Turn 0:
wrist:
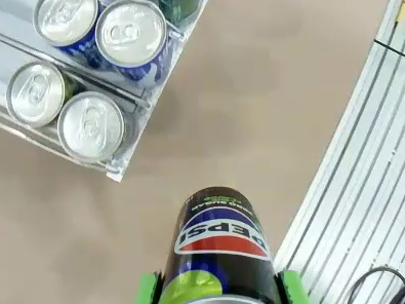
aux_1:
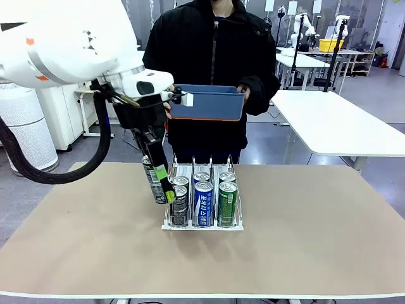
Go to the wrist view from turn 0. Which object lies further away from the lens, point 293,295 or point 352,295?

point 352,295

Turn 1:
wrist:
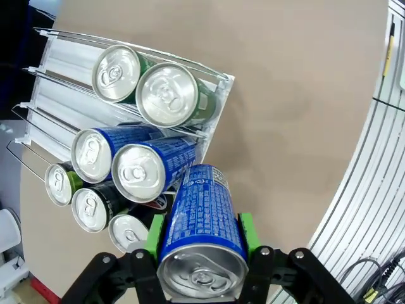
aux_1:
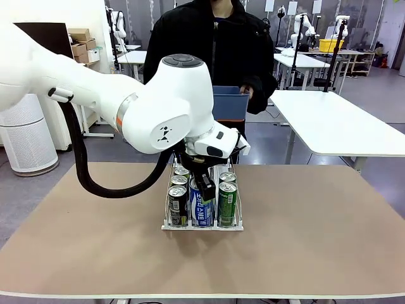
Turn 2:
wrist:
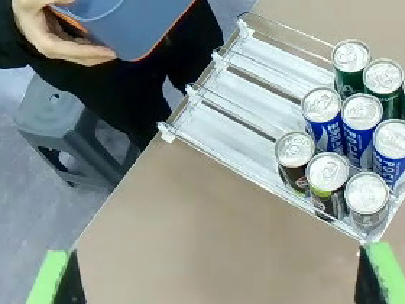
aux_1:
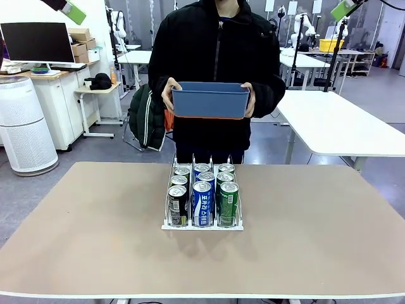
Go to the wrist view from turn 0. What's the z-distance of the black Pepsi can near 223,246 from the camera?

0.135 m

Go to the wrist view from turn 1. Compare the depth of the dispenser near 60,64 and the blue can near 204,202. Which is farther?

the dispenser

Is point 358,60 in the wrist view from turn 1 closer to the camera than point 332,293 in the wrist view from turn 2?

yes

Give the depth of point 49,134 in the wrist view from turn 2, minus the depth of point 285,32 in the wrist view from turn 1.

1.273 m

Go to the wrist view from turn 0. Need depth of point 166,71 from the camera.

0.389 m

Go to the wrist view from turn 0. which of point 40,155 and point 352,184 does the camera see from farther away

point 352,184

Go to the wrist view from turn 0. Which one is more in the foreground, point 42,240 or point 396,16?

point 42,240

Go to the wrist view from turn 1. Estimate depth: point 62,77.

0.346 m

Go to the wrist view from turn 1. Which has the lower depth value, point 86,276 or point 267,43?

point 86,276

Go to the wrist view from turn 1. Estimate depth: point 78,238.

0.397 m

